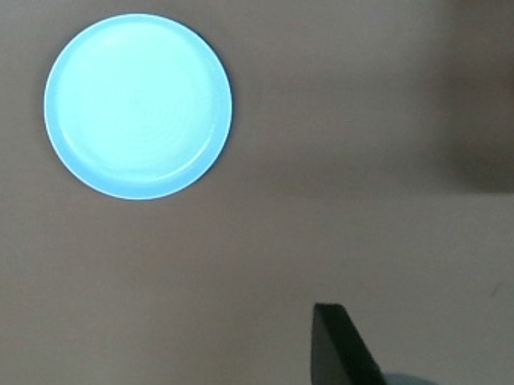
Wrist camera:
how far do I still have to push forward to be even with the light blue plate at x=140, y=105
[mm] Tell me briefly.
Roughly 444 millimetres ahead of the tips.
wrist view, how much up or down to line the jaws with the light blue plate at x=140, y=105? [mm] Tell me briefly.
You need 31 millimetres up.
